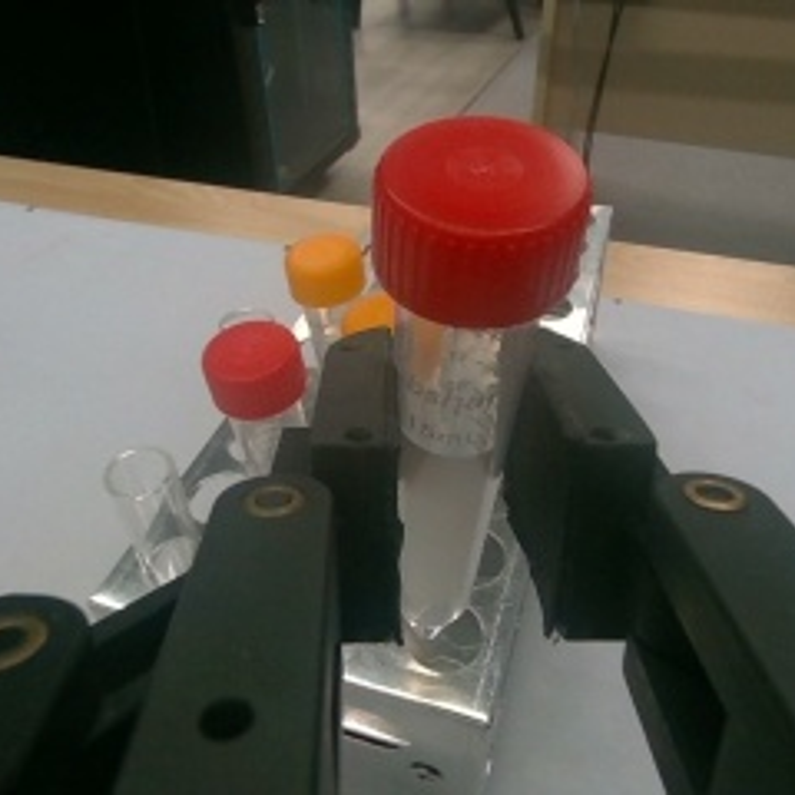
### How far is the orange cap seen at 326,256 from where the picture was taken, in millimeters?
188 millimeters

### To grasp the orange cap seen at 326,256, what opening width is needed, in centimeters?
2 centimeters

